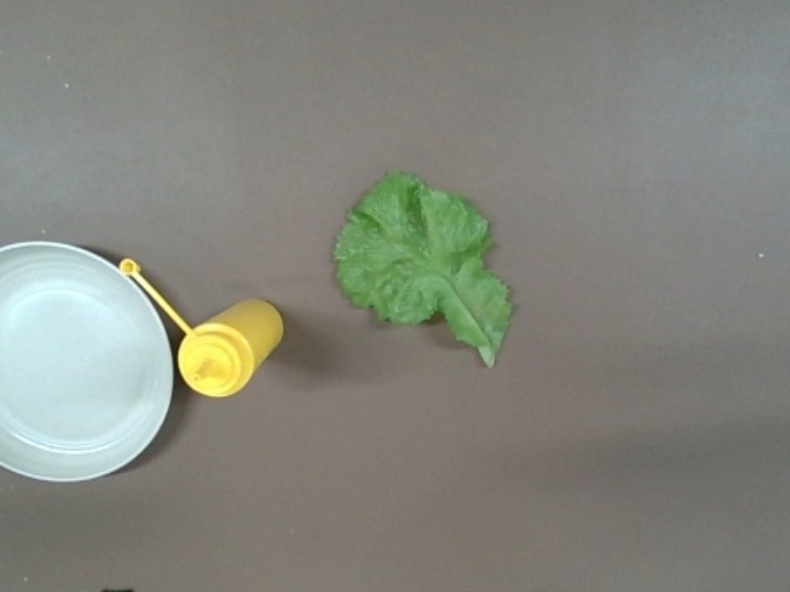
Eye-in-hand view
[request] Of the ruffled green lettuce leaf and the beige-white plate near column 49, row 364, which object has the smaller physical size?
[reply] The ruffled green lettuce leaf.
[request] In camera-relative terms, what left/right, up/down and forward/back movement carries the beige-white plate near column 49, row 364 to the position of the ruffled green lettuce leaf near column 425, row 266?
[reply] Right by 31.0 centimeters, up by 7.7 centimeters, back by 2.3 centimeters.
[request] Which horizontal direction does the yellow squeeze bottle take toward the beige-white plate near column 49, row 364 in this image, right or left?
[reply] Left.
